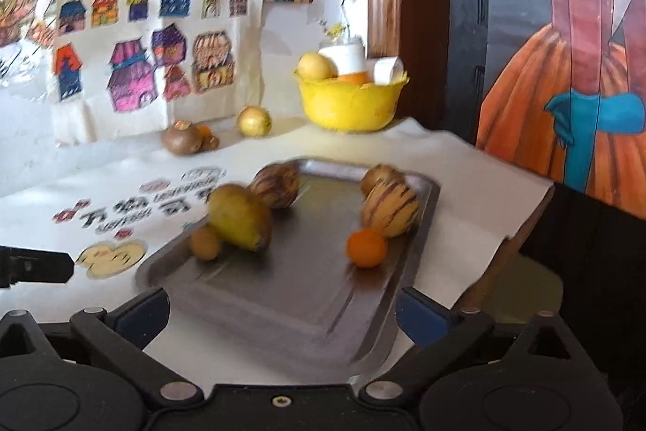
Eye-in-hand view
between the small brown fruit located at [206, 243] and the yellow fruit located at [255, 121], the smaller one irl is the small brown fruit.
Which way the yellow bowl located at [346, 105] moves to reach the kiwi located at [182, 139], left or right in the image: left.
To bring the small brown fruit located at [206, 243] to the horizontal middle of the image, push it to the right.
